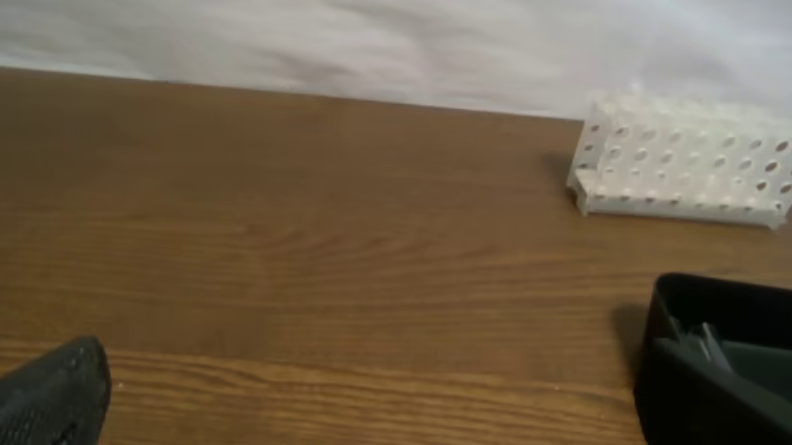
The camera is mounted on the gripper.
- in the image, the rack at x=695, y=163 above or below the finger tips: above
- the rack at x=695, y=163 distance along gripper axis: 13.9 in
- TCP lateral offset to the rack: right: 9.9 in
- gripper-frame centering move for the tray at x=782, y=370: right: 9.5 in, then down: 7.1 in
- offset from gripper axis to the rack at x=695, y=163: right: 9.9 in, then down: 4.8 in
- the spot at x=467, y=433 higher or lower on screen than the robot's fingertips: lower
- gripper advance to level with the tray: 7.3 in
